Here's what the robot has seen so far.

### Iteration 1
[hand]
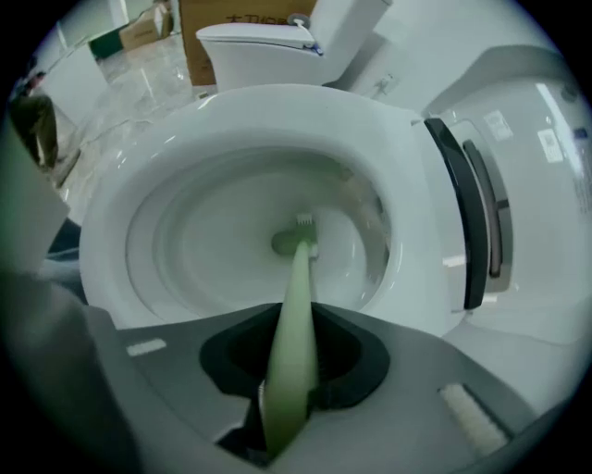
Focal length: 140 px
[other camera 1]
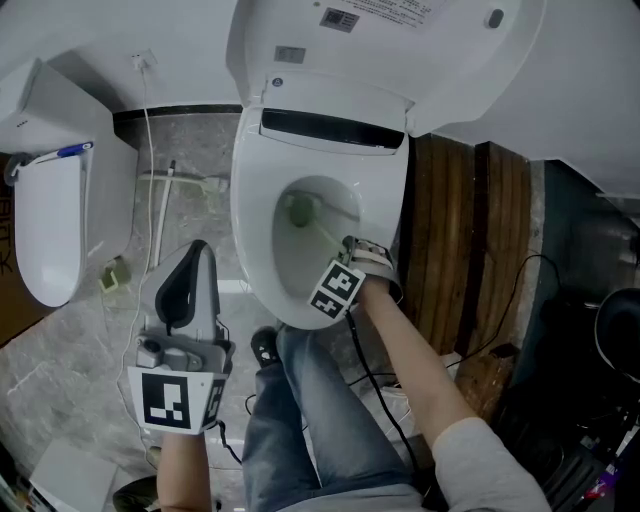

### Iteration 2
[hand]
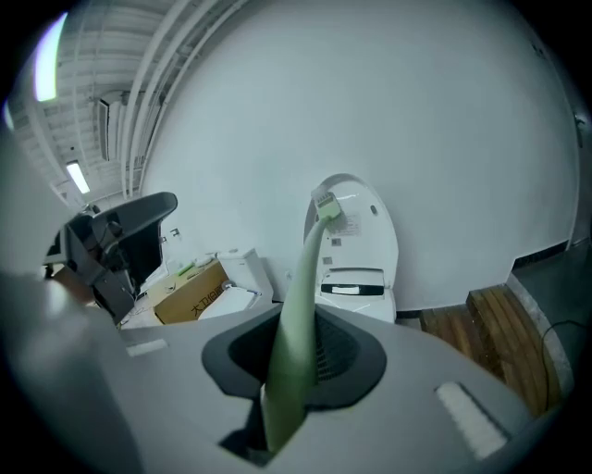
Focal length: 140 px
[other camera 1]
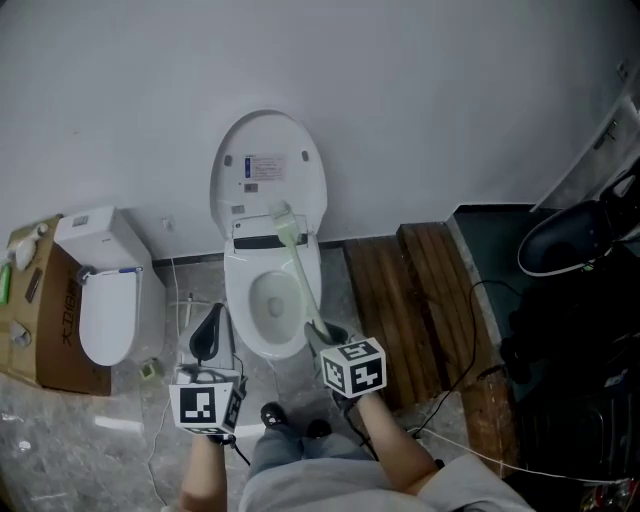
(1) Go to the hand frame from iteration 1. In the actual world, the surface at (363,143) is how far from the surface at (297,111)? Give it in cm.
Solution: 8.5
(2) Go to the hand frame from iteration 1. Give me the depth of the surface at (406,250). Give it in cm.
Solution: 14.2
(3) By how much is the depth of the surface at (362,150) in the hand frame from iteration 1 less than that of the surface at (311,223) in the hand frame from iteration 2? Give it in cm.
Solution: 53.3
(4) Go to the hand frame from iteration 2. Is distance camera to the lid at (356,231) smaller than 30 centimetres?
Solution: nope
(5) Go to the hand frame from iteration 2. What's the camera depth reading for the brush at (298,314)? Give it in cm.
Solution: 9.5
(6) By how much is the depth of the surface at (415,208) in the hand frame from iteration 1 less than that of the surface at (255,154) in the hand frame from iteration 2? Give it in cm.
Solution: 59.4
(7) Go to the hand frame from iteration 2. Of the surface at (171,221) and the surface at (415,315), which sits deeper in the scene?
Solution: surface at (171,221)
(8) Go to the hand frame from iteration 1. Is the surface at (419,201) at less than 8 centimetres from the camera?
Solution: nope
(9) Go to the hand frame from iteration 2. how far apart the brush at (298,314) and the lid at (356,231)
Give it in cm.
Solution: 56.3
